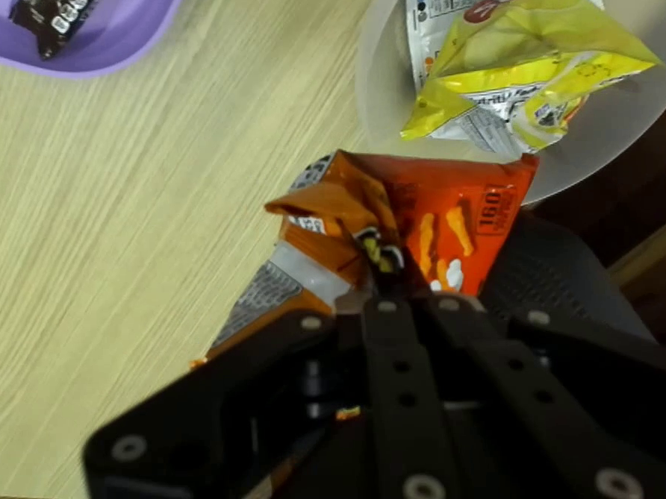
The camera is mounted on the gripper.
I'm wondering whether the yellow bag is less wide than 7 cm. Return a boolean.

false

What's the camera depth reading for the yellow bag? Use cm.

25.2 cm

